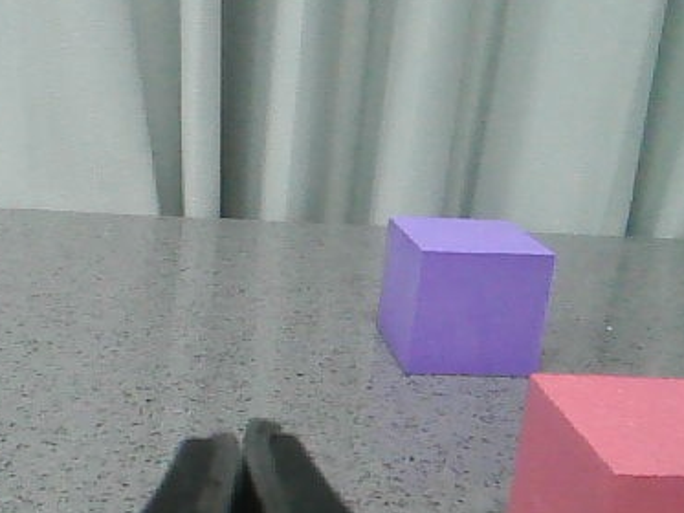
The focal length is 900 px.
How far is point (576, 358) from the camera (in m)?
0.445
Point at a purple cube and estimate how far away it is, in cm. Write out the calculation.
Location: (466, 281)
Opposite edges: (383, 293), (548, 300)
Size in the image = √((548 - 383)² + (300 - 293)²) = 165 px
Physical size ≈ 7.9 cm
Distance from the camera = focal length · physical size / size in the image = 900 · 7.9 / 165 = 43.1 cm
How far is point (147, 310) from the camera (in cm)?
47.2
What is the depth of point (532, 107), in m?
0.666
